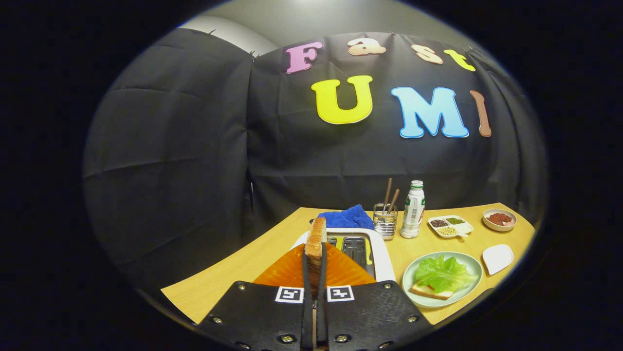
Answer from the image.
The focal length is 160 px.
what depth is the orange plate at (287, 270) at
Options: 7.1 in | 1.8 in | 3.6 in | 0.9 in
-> 3.6 in
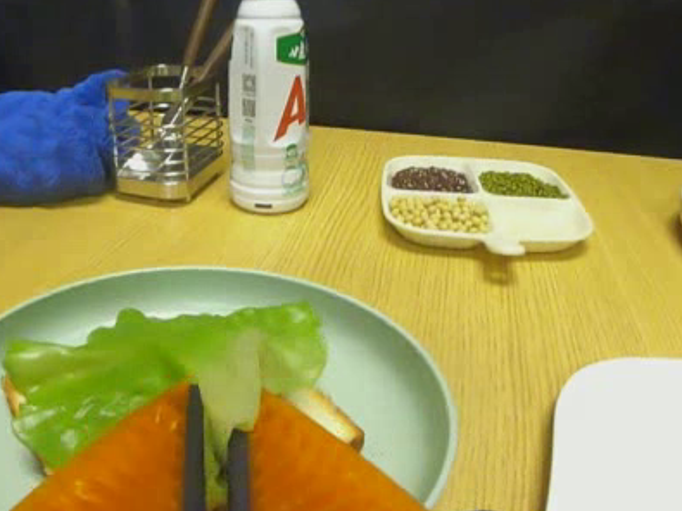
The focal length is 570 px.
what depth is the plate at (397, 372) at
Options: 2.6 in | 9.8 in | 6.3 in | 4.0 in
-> 9.8 in
